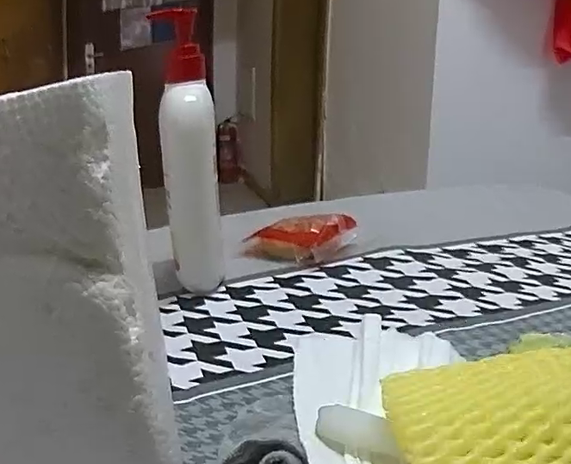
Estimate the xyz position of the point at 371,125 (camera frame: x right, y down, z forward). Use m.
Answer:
(0.269, -0.361, 1.737)

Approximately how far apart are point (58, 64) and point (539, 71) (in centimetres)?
290.5

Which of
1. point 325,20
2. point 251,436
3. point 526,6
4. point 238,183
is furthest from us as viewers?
point 238,183

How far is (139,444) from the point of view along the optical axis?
15.1 cm

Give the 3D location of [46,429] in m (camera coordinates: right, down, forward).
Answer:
(-0.074, 0.053, 0.140)

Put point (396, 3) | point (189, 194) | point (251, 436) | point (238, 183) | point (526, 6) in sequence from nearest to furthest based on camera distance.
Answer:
point (251, 436)
point (189, 194)
point (526, 6)
point (396, 3)
point (238, 183)

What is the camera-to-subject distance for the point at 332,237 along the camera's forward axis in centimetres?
40.9

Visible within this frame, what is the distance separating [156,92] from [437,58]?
270.8cm

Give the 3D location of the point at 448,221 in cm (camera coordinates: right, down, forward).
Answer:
(15.2, -1.2, 48.9)

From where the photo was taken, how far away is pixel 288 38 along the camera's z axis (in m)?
2.693

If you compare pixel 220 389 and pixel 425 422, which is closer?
pixel 425 422

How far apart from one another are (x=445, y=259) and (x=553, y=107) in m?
1.326

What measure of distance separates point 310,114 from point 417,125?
144.9cm

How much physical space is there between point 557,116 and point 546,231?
1218 mm

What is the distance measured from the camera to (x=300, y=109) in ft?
9.300

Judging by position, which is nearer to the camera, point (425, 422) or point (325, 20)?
point (425, 422)

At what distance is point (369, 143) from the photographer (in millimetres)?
1774

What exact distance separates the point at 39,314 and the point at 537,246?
16.18 inches

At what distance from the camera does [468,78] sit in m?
1.366

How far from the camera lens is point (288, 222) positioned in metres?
0.436

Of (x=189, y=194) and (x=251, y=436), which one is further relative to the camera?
(x=189, y=194)

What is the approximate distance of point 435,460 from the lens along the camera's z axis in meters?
0.142

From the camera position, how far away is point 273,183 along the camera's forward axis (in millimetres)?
3014
